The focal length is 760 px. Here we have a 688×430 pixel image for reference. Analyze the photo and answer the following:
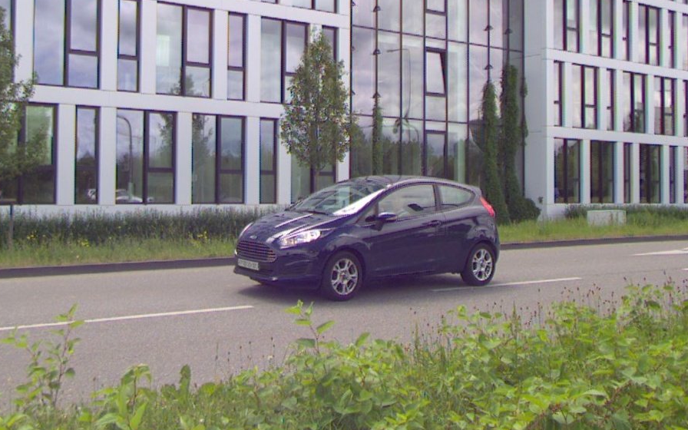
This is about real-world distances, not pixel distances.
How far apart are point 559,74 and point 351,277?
99.8 feet

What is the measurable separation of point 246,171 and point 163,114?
580 centimetres

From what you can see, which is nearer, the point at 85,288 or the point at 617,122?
the point at 85,288

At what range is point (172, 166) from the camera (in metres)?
24.8

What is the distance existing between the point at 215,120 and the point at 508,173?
52.7ft

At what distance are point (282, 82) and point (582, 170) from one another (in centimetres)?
2055

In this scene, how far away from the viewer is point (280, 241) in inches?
387

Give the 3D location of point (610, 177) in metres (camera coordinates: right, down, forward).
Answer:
(13.26, -1.87, 39.94)

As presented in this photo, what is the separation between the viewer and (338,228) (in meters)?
9.54

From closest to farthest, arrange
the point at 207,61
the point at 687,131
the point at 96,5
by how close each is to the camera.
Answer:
the point at 96,5
the point at 207,61
the point at 687,131

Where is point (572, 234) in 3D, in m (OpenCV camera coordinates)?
(4.99, 0.38, 17.55)

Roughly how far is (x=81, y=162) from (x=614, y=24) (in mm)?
28592

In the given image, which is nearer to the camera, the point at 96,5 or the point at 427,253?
the point at 427,253

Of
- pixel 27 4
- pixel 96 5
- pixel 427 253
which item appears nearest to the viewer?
pixel 427 253

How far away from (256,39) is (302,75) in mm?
4544

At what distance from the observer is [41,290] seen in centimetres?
868

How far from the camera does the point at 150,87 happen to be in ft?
79.0

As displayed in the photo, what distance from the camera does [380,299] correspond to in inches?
355

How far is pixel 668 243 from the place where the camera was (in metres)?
17.0

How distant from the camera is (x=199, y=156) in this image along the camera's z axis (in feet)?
100.0

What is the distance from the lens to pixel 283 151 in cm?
2745

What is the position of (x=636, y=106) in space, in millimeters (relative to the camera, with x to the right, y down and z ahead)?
(15018, -5485, 41197)

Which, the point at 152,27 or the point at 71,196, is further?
the point at 152,27
